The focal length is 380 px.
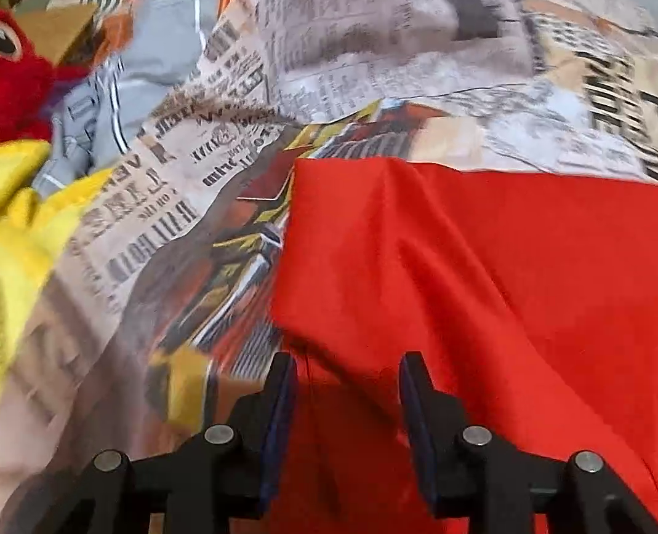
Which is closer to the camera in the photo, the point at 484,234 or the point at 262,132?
the point at 484,234

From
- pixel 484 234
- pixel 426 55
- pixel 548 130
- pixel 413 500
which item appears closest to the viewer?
pixel 413 500

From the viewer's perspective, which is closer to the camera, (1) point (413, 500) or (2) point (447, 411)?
(2) point (447, 411)

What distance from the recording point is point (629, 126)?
26.1 centimetres

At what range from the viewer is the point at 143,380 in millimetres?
162

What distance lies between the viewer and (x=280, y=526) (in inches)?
4.82

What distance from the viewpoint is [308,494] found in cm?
12.9

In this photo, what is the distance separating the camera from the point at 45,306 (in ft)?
0.453

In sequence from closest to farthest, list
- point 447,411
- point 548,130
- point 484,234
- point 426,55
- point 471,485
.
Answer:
point 471,485 → point 447,411 → point 484,234 → point 548,130 → point 426,55

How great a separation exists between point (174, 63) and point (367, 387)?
248 millimetres

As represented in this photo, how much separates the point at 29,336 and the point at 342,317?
0.139 metres

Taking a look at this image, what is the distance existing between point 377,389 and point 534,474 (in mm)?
77

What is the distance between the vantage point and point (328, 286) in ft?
0.513

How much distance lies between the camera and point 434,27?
9.87 inches

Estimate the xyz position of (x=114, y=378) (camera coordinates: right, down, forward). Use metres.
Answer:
(-0.104, 0.053, 0.156)

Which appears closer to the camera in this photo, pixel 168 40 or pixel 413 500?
pixel 413 500

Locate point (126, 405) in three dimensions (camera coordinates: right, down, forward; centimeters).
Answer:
(-9.7, 6.5, 15.2)

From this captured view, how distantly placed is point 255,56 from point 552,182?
0.221 meters

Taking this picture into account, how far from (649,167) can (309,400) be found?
0.903 ft

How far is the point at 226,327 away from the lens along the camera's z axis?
18.2 cm

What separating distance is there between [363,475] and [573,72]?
39.4 cm

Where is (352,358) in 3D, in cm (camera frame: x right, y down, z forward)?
(0.9, 3.5, 14.1)

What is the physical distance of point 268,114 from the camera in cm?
25.4
